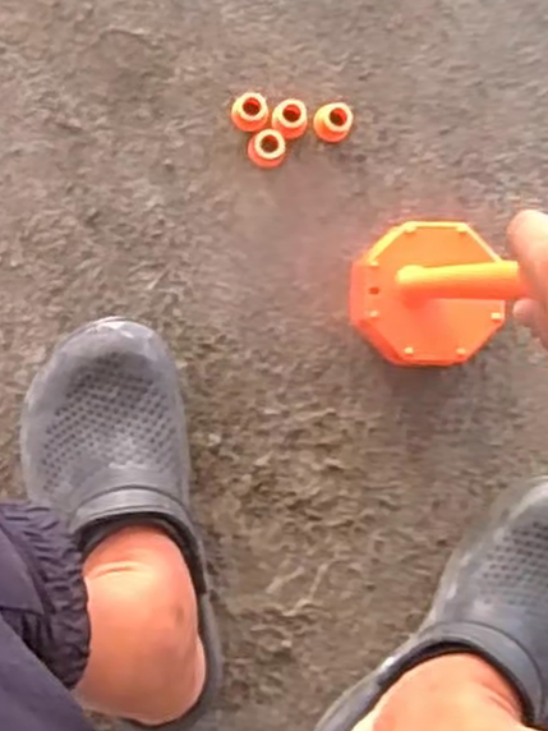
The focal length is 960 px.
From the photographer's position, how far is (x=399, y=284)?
0.681m

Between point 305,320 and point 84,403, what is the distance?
0.178 meters

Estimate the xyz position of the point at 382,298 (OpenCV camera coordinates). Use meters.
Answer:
(0.075, -0.048, 0.686)

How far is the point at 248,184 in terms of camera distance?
717 mm

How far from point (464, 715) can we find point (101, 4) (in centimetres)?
54.9

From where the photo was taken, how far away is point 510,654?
65.3cm

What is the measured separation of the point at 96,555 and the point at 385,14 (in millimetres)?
449

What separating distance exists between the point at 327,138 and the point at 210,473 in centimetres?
26.5

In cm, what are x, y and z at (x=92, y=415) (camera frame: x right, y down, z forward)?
(-12.6, 3.5, 66.0)

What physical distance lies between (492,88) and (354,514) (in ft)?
1.094

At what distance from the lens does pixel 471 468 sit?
74.1cm

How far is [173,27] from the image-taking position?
2.328ft

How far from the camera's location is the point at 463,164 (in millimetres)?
730

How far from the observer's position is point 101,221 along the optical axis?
2.333 ft

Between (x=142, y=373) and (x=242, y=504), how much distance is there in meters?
0.136

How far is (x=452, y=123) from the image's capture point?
735mm

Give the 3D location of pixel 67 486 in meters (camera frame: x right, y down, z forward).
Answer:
(-0.143, 0.083, 0.658)

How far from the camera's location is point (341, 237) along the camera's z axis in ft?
2.373
